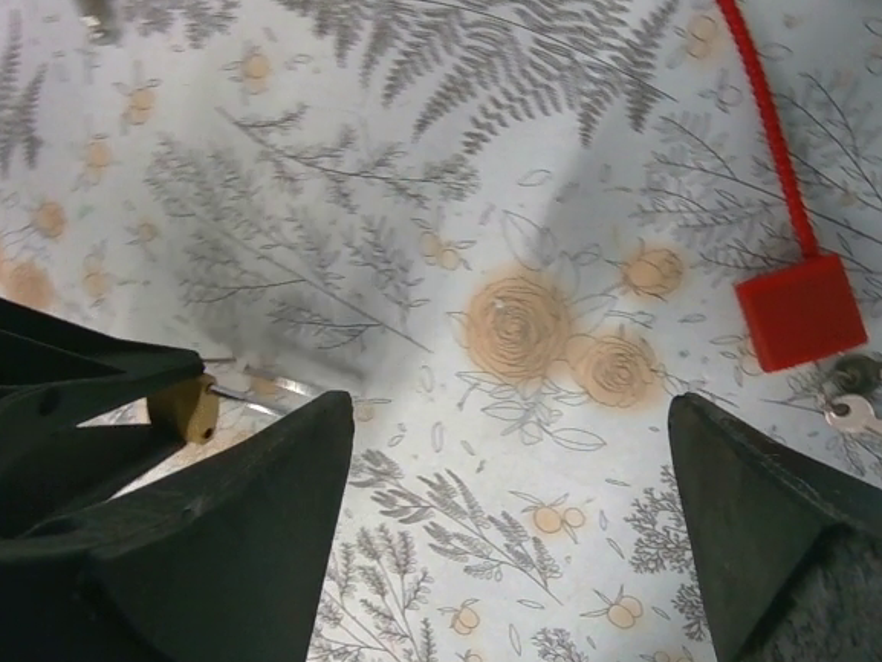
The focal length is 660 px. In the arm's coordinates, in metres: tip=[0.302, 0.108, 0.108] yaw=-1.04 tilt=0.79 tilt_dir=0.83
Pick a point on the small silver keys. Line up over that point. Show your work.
Small silver keys: at (856, 405)
Going straight down, the gripper lands at: (593, 340)
Error right in the image ~ 0.091 m
Error up in the image ~ -0.020 m
Image right, in the arm's axes = (cos(yaw), sin(yaw)) = (cos(-1.04), sin(-1.04)) = (0.506, -0.862)
Image up, in the arm's axes = (-sin(yaw), cos(yaw)) = (0.862, 0.506)
Move = error right * image right + error up * image up = 0.091 * (0.506, -0.862) + (-0.020) * (0.862, 0.506) = (0.029, -0.089) m
New position = tip + move = (0.302, 0.108) + (0.029, -0.089) = (0.331, 0.019) m
Distance to move = sqrt(0.029**2 + (-0.089)**2) = 0.094 m
Already lined up (within 0.02 m)? 0.094 >= 0.02, so no
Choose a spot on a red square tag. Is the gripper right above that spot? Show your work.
Red square tag: at (800, 311)
Going straight down, the gripper lands at: (593, 340)
Error right in the image ~ 0.070 m
Error up in the image ~ 0.015 m
Image right, in the arm's axes = (cos(yaw), sin(yaw)) = (cos(-1.04), sin(-1.04)) = (0.506, -0.862)
Image up, in the arm's axes = (-sin(yaw), cos(yaw)) = (0.862, 0.506)
Move = error right * image right + error up * image up = 0.070 * (0.506, -0.862) + 0.015 * (0.862, 0.506) = (0.048, -0.053) m
New position = tip + move = (0.302, 0.108) + (0.048, -0.053) = (0.350, 0.055) m
Distance to move = sqrt(0.048**2 + (-0.053)**2) = 0.072 m
Lined up (within 0.02 m)? 0.072 >= 0.02, so no
